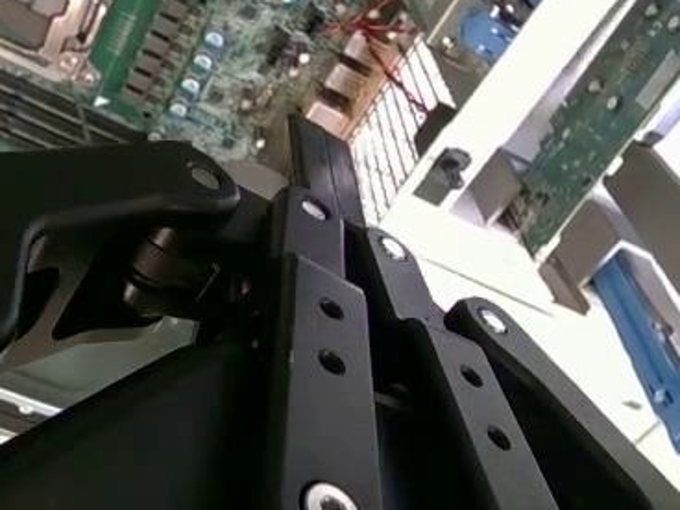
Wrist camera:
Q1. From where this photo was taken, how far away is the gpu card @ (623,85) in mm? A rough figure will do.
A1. ~329 mm.

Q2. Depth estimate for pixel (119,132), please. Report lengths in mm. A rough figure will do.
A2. ~358 mm.

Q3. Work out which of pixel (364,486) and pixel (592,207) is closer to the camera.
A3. Pixel (364,486).

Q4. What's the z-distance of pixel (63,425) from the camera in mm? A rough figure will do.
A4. ~68 mm.

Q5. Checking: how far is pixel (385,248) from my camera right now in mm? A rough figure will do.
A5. ~126 mm.

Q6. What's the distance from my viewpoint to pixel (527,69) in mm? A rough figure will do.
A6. ~194 mm.

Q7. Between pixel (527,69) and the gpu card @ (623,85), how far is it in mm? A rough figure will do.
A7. ~157 mm.

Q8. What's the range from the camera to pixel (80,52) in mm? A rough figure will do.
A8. ~327 mm.

